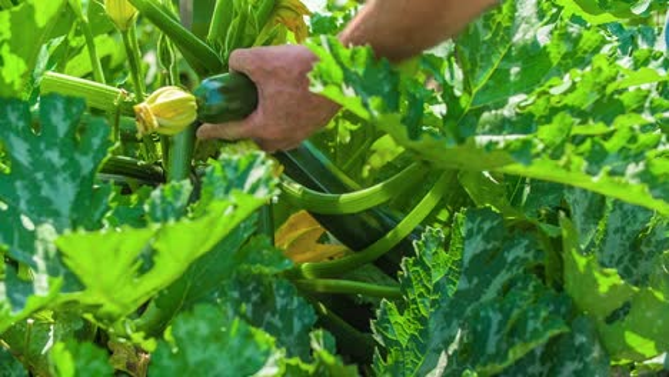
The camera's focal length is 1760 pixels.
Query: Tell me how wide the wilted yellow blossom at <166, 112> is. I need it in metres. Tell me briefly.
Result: The width of the wilted yellow blossom at <166, 112> is 0.04 metres.
